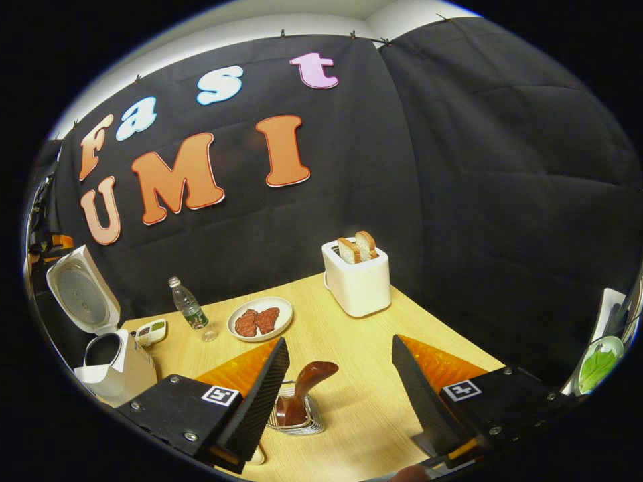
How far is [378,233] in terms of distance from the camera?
87.5cm

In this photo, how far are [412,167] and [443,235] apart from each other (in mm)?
360

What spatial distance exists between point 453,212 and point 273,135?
2.445 feet

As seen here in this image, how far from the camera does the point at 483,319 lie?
63.7cm

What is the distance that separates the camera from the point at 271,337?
0.467 meters

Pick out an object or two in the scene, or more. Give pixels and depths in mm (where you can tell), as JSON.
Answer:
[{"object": "plate", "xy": [260, 320], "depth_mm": 537}, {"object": "chopstick holder", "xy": [297, 418]}, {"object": "toaster", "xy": [358, 284], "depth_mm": 449}, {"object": "bottle", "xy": [186, 306], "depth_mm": 452}, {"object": "rice cooker", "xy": [106, 362]}, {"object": "wooden table", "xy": [367, 402], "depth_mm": 248}]

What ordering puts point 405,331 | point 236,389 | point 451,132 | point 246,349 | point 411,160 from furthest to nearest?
point 411,160 → point 451,132 → point 246,349 → point 405,331 → point 236,389

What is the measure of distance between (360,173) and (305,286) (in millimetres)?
516

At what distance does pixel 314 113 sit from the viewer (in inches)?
26.65

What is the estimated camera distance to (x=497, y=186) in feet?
1.678

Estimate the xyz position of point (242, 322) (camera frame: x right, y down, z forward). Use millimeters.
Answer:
(-225, 257, 538)

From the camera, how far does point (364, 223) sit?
2.782ft

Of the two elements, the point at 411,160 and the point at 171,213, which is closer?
the point at 171,213

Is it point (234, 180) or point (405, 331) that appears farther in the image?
point (234, 180)

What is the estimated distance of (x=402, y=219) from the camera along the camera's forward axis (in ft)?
2.905

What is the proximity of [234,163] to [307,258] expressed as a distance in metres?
0.488

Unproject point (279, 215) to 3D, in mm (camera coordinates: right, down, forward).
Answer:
(-152, -105, 762)

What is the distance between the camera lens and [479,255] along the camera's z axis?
640mm
